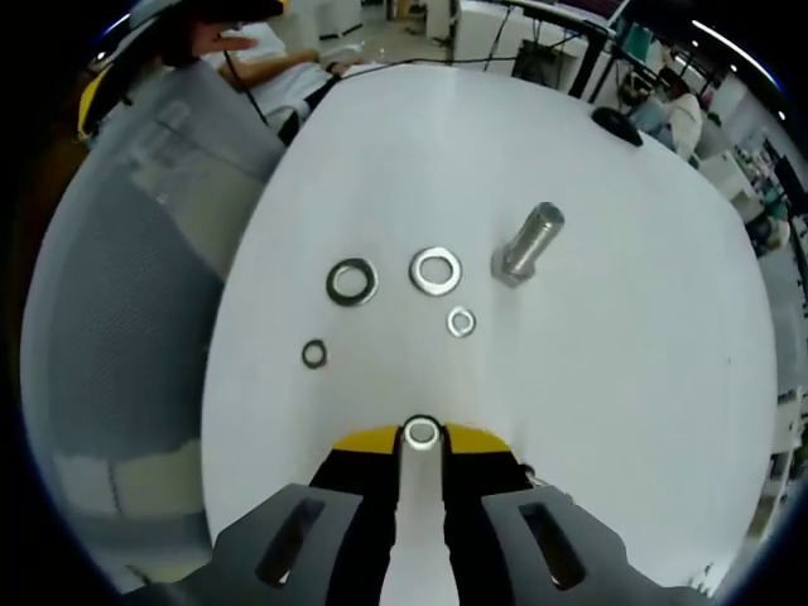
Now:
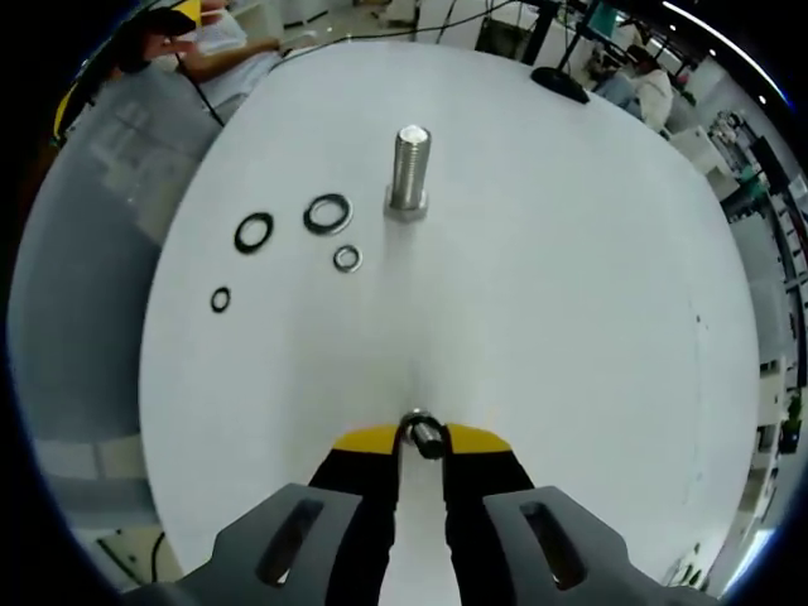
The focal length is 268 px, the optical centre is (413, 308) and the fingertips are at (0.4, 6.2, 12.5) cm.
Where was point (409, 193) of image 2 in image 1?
[522, 262]
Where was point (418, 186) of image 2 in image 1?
[535, 257]
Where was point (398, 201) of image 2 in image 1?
[508, 266]
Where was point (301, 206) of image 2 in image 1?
[402, 259]
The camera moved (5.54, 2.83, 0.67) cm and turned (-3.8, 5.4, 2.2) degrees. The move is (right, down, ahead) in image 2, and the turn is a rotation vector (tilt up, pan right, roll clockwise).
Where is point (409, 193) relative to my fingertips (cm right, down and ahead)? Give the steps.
Same point in image 1: (522, 262)
Lens distortion: too large to triangulate
Estimated depth ~ 15.5 cm
Right of the camera ~ -0.3 cm
Down from the camera ~ -7.1 cm
Offset = (right, down, depth) - fingertips = (-0.3, -7.1, 15.5) - (0.4, 6.2, 12.5) = (-0.7, -13.3, 3.0) cm
Between the fingers? no
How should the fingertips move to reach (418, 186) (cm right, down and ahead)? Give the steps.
Same point in image 1: (535, 257)
Lens distortion: too large to triangulate
Estimated depth ~ 15.0 cm
Right of the camera ~ 0.3 cm
Down from the camera ~ -7.4 cm
Offset = (right, down, depth) - fingertips = (0.3, -7.4, 15.0) - (0.4, 6.2, 12.5) = (-0.1, -13.6, 2.5) cm
Between the fingers? no
